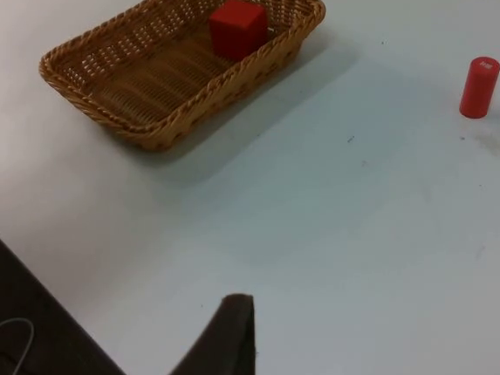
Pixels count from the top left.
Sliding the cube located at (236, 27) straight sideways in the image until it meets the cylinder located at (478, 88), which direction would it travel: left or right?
right

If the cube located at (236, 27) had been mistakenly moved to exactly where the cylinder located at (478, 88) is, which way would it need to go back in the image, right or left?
left

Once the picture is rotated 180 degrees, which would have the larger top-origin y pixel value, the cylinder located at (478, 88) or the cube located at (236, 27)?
the cube

